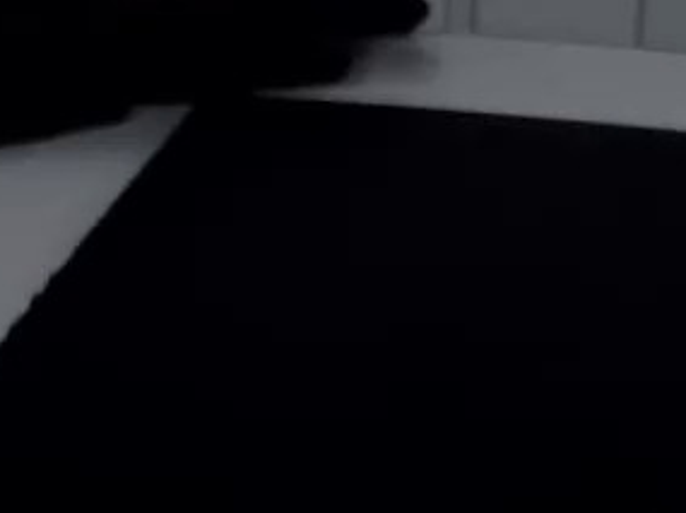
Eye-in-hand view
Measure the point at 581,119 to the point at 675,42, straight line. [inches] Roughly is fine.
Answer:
The distance is about 113 inches.
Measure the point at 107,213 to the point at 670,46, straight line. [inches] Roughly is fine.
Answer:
The distance is about 123 inches.
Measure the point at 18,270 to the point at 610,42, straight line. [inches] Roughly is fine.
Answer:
The distance is about 124 inches.
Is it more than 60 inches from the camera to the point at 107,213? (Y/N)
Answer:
N
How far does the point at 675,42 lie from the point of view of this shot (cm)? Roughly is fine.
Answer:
Roughly 360 centimeters from the viewpoint.
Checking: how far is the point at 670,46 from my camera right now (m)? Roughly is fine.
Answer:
Roughly 3.61 meters.
